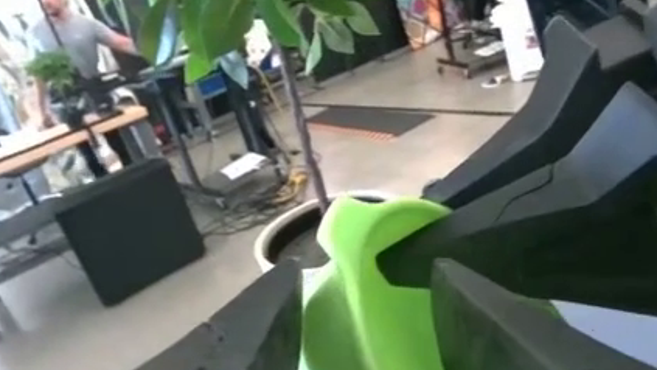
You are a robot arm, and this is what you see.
**I want to know how far the point at x=139, y=168 is from the camera. No need to be exact. Write numbers in words.**
nine feet

**So which is further, the point at x=316, y=25 or the green cup located at x=358, y=352?**
the point at x=316, y=25

**Is the point at x=431, y=20 nearer to the point the photo was taken from than the point at x=431, y=258? True or false?**
false

